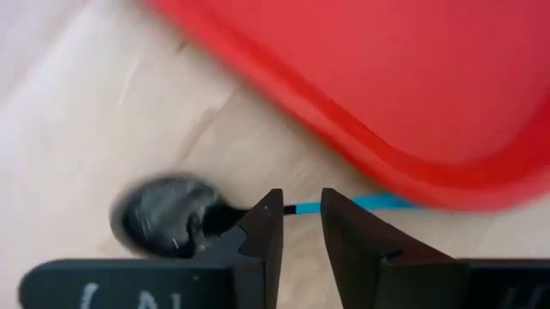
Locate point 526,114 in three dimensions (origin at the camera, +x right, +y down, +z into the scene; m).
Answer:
(0.128, -0.022, 0.142)

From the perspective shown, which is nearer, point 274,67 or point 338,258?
point 338,258

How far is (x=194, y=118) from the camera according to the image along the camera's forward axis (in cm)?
14.6

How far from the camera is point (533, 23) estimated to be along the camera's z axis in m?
0.15

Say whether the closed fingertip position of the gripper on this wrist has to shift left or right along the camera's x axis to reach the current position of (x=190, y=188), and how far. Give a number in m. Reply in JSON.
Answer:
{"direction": "left", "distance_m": 0.054}

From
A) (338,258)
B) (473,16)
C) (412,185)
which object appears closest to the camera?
(338,258)

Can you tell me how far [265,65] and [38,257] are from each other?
0.496 feet

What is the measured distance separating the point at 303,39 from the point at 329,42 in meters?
0.01

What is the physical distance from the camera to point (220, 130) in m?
0.14

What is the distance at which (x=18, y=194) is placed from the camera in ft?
0.47

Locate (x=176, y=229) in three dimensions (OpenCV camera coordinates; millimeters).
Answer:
(-50, 36, 137)

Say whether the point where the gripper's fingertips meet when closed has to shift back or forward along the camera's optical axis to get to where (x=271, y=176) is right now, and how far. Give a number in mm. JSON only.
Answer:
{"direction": "forward", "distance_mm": 33}

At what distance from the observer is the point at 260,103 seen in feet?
0.48

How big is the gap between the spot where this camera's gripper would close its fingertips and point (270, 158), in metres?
0.04

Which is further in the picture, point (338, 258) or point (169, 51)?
point (169, 51)

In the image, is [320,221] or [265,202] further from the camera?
[320,221]

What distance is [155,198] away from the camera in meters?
0.14

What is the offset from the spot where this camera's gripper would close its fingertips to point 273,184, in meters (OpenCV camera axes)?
(-0.012, -0.005, 0.033)

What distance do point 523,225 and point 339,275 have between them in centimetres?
11.8

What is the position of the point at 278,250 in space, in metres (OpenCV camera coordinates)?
(0.000, 0.030, 0.089)

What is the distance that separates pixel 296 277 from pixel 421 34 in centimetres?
14.3

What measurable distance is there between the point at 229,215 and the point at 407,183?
0.09 metres

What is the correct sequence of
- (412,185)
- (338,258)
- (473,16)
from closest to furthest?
(338,258)
(412,185)
(473,16)

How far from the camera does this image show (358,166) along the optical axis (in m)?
0.13

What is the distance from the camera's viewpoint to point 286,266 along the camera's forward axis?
0.457 feet

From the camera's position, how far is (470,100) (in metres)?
0.14

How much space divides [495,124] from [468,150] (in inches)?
0.78
